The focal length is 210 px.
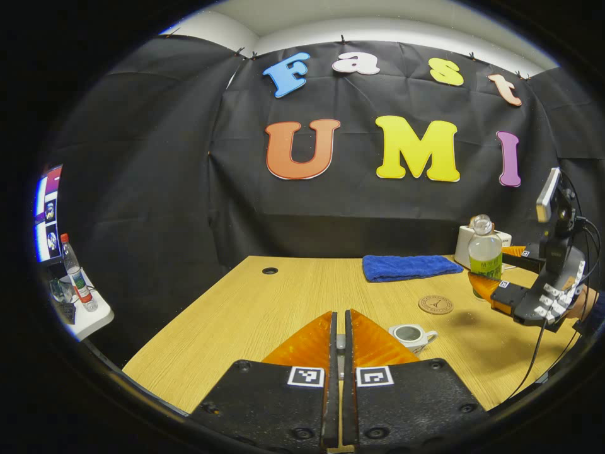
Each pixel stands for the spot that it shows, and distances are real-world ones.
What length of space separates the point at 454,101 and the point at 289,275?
40.90 inches

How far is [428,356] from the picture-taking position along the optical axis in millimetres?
214

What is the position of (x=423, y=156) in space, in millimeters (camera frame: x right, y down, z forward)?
(439, -309, 609)

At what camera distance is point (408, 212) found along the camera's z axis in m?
0.654

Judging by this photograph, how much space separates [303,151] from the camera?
28.94 inches

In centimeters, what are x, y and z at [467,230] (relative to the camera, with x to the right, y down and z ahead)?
(55.6, 1.0, 51.5)

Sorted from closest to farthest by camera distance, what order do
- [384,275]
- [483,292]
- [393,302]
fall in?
[483,292] < [393,302] < [384,275]

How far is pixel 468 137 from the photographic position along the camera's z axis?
0.528 metres

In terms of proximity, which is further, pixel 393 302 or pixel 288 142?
pixel 288 142

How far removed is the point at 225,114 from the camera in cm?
76.3

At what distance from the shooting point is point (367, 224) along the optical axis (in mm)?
699

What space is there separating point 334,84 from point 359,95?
135 mm

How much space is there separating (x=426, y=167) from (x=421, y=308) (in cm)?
56.4

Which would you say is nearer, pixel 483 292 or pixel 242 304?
pixel 483 292

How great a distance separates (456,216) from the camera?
599mm

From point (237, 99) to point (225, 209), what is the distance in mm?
613

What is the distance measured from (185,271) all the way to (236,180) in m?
0.467

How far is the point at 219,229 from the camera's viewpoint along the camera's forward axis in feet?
2.727

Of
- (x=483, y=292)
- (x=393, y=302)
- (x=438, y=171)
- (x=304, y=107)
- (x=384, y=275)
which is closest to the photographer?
(x=483, y=292)

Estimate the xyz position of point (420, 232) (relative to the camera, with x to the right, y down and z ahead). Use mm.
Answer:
(430, 21, 652)

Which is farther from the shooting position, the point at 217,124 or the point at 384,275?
the point at 217,124

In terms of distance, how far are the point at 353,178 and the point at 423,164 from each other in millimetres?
274

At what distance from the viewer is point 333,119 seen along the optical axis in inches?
27.49
